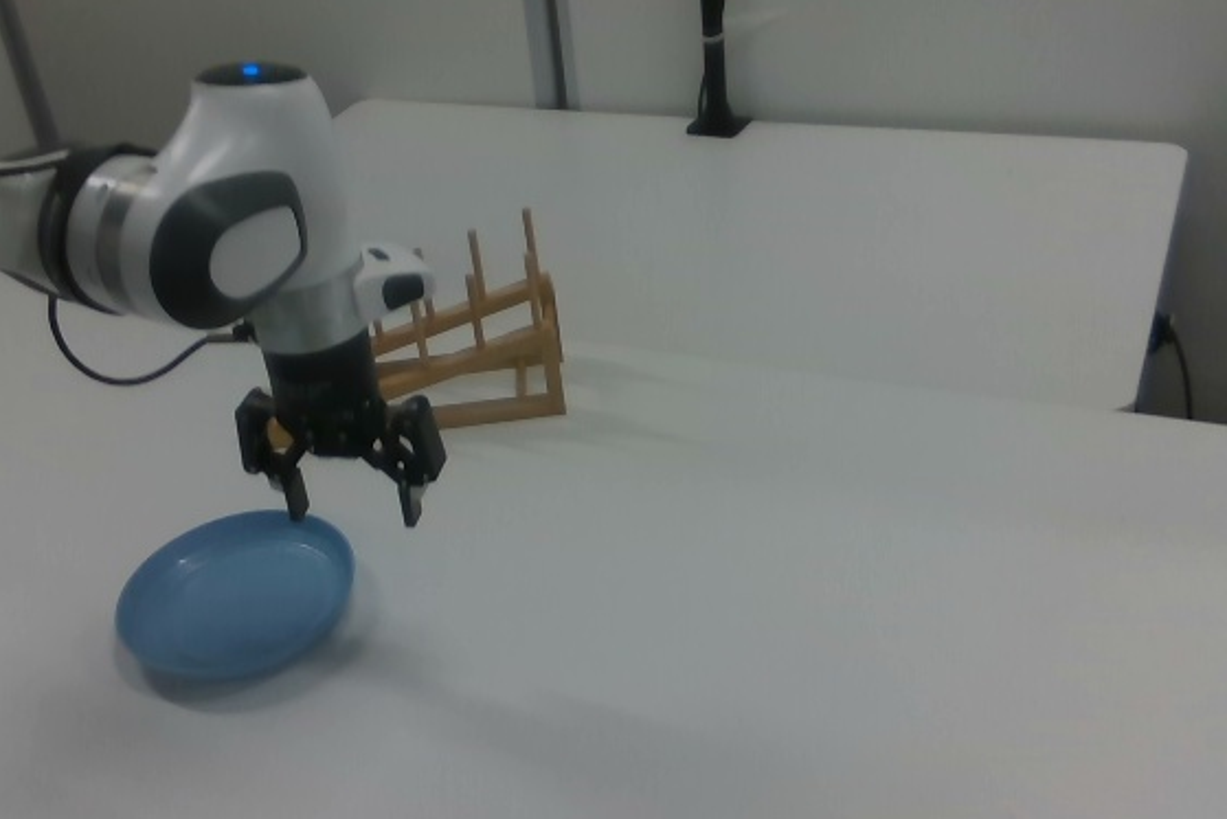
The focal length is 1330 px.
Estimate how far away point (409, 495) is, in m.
0.97
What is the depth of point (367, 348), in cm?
92.4
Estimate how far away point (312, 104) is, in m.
0.82
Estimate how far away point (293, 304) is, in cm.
85.9
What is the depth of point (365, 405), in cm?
93.2
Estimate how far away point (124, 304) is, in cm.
78.8
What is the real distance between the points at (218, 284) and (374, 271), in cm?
14.2
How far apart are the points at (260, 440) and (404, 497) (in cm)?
11.5
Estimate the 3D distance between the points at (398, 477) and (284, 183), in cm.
24.8
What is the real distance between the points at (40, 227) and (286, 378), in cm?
18.8
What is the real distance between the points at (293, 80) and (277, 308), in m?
0.15
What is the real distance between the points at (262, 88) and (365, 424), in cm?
25.4
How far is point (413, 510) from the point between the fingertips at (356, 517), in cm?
5.3
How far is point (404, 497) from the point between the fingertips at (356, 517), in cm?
5.7
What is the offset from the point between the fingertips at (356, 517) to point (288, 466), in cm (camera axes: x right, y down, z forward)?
-4.6, -4.0, -2.8
